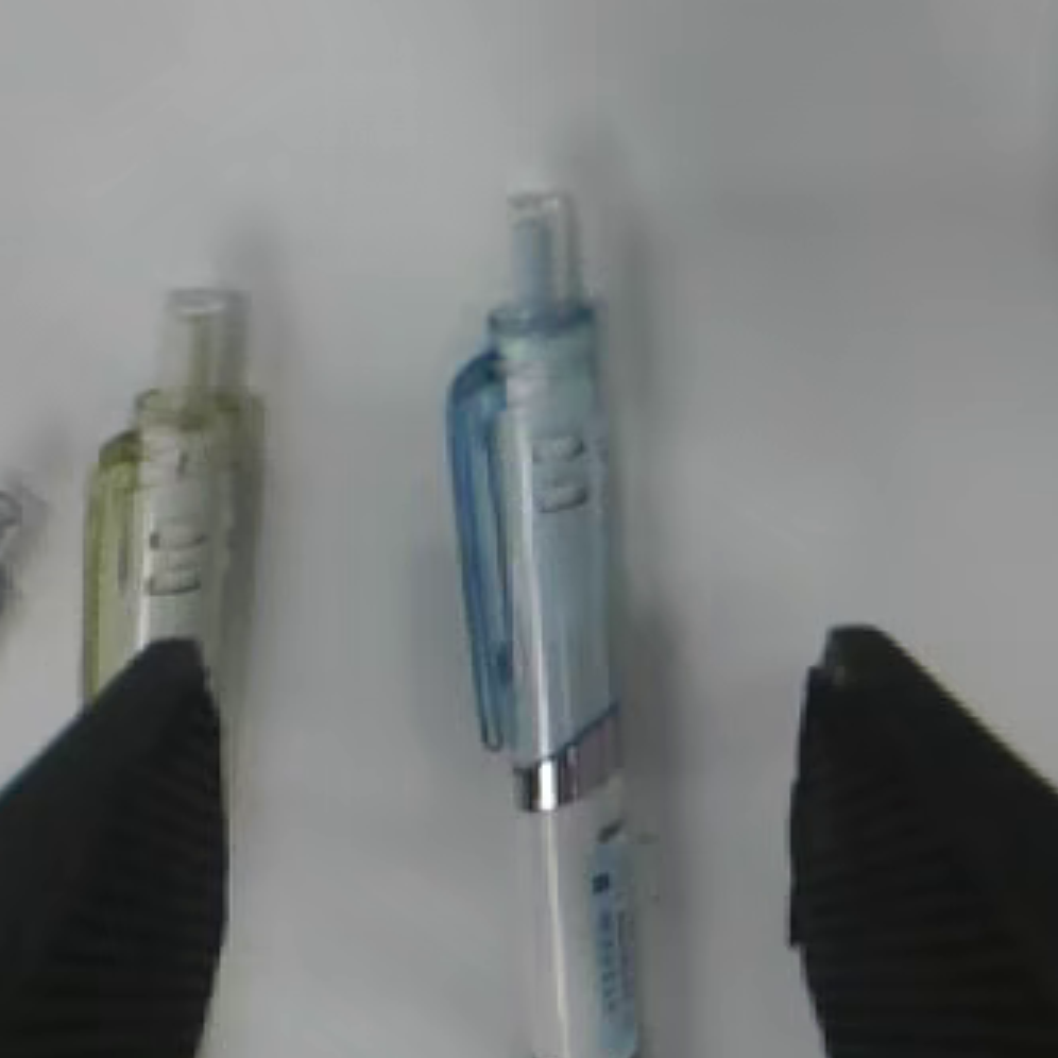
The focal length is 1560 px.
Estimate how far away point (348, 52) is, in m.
0.156
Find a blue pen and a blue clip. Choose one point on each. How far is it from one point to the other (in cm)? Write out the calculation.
Blue pen: at (530, 482), depth: about 15.9 cm
Blue clip: at (476, 393), depth: about 15.8 cm
Gap across the image: about 1.1 cm
Depth gap = 15.9 - 15.8 = 0.1 cm
Total distance = sqrt(gap across the image^2 + depth gap^2) = sqrt(1.1^2 + 0.1^2) = 1.1 cm
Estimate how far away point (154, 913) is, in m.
0.099
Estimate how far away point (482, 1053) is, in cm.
18.2
